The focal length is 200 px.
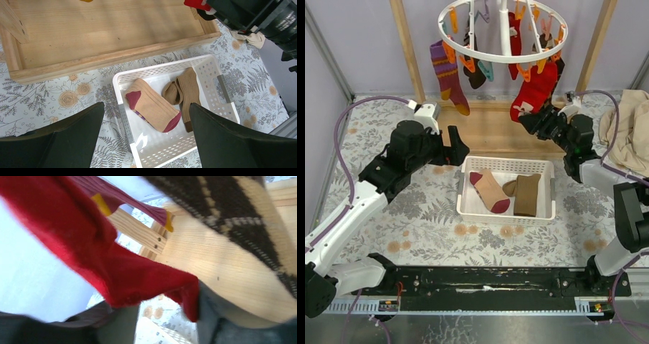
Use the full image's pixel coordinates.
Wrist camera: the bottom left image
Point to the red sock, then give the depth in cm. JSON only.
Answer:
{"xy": [86, 238], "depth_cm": 9.1}

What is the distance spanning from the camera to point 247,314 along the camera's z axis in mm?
78

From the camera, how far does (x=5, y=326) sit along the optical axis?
3.5cm

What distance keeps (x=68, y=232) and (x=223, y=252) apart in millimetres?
339

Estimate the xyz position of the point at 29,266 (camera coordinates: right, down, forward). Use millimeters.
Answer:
(-413, 21, 725)

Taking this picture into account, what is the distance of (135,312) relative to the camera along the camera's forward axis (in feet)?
0.411

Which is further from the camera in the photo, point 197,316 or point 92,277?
point 197,316

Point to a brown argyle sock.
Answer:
[246,216]

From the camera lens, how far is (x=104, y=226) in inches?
3.81

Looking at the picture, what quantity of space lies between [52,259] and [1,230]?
0.173 metres

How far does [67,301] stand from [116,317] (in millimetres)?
792

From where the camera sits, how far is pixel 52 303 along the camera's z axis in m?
0.775

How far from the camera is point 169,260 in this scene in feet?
1.633

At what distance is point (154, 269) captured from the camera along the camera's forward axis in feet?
0.353

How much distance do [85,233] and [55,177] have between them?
25 millimetres

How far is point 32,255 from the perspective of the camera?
72.6cm

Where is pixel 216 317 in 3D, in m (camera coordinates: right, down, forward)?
(0.027, 0.023, 0.075)

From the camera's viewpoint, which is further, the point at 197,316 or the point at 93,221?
the point at 197,316
